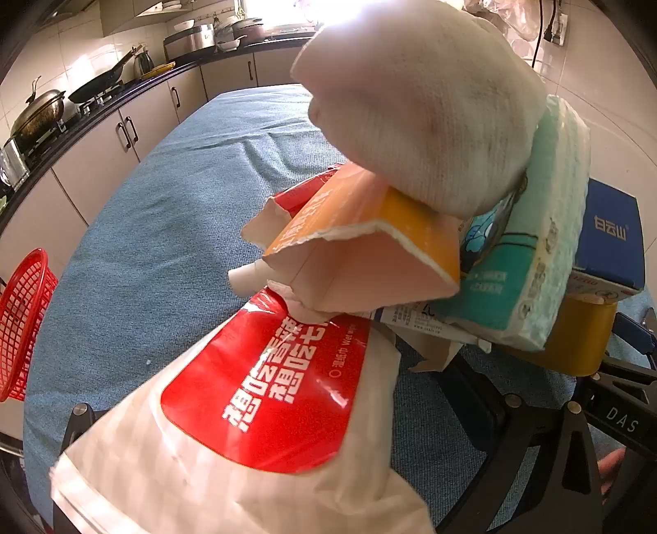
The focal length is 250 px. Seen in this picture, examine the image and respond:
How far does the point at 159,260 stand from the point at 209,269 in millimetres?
44

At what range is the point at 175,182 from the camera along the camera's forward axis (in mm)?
195

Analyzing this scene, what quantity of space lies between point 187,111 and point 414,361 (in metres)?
1.563

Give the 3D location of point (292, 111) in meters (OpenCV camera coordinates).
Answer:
(-0.045, -0.216, 0.287)

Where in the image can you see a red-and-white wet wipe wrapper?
(255, 403)

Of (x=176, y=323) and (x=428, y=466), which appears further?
(x=176, y=323)

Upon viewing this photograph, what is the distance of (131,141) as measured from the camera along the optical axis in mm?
701

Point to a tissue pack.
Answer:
(530, 263)

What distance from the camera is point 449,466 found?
0.076 meters

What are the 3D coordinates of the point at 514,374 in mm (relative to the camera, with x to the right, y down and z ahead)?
(101, 55, 100)

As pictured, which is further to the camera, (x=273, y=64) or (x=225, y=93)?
(x=273, y=64)

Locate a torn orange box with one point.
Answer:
[370, 242]

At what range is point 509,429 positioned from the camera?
1.88 inches

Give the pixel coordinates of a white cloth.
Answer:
[431,103]

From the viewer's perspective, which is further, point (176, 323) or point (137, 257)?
point (137, 257)

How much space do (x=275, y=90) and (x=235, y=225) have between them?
36.6cm

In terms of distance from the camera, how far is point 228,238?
0.152 m

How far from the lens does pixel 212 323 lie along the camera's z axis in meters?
0.119

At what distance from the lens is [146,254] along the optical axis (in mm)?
146

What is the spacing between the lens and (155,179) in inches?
7.96

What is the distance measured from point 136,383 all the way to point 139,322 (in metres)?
0.037
